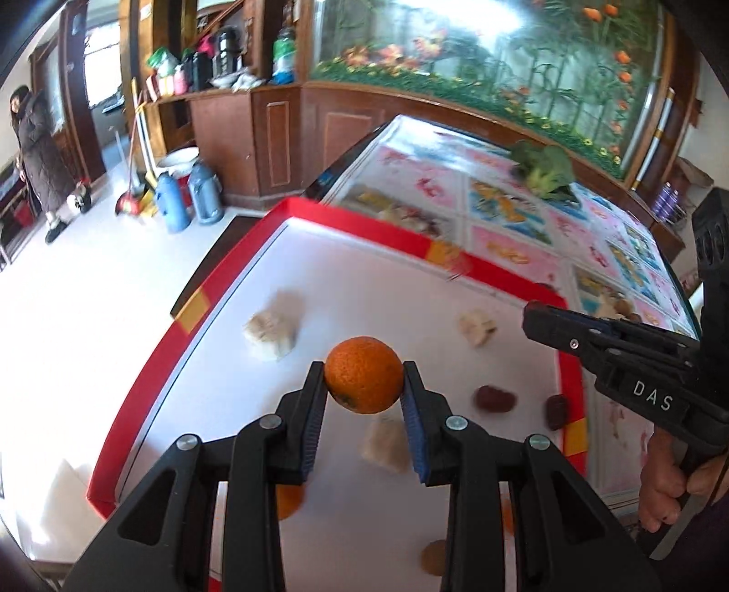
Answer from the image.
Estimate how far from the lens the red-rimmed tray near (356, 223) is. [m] 0.215
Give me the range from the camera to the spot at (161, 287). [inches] 41.7
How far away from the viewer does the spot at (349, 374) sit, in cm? 9.4
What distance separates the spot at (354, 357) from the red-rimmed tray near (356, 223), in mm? 143
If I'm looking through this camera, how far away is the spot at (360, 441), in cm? 13.3
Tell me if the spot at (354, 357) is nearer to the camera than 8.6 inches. yep
